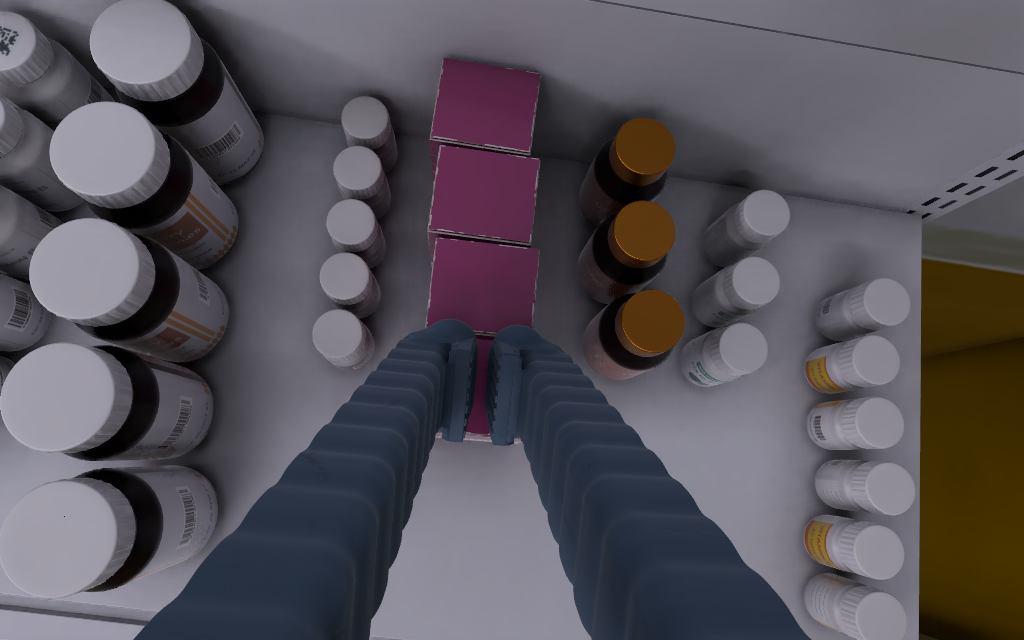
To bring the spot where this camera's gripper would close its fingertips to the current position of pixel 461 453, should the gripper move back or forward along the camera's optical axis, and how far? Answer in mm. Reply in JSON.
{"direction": "forward", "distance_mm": 120}

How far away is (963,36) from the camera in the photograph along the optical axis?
11.73 inches

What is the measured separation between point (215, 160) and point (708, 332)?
31.3cm

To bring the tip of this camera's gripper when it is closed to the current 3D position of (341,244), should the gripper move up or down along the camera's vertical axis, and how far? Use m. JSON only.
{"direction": "up", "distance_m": 0.069}

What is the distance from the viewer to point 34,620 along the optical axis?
1.260 ft

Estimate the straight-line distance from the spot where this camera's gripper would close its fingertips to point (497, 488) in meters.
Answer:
0.141

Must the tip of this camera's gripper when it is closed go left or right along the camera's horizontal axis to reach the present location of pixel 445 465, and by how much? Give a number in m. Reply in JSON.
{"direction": "left", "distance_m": 0.027}

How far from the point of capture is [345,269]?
0.384 m

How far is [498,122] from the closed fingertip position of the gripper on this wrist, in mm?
141

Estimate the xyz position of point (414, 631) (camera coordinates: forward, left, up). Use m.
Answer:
(0.400, 0.057, -0.183)

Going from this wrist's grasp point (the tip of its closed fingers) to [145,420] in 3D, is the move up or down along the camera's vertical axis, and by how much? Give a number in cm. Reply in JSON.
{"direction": "down", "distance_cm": 2.2}

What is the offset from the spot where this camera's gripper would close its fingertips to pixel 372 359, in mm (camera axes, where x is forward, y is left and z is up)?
(126, 74, 1)

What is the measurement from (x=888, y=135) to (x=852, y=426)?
0.546 ft

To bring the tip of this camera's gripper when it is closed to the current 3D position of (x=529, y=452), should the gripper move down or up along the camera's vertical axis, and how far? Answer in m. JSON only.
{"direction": "down", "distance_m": 0.021}

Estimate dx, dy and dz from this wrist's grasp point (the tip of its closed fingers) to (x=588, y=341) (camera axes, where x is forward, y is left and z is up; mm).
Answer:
(114, -60, 13)

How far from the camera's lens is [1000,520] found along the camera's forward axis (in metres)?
0.916

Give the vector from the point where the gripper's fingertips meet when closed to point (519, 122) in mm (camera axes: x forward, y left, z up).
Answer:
(56, -17, 130)

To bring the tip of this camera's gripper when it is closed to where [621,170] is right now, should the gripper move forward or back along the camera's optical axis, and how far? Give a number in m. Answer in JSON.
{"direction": "forward", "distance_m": 0.080}

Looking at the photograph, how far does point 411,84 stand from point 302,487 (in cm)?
31.6

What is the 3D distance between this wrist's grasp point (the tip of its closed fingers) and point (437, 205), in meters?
0.098
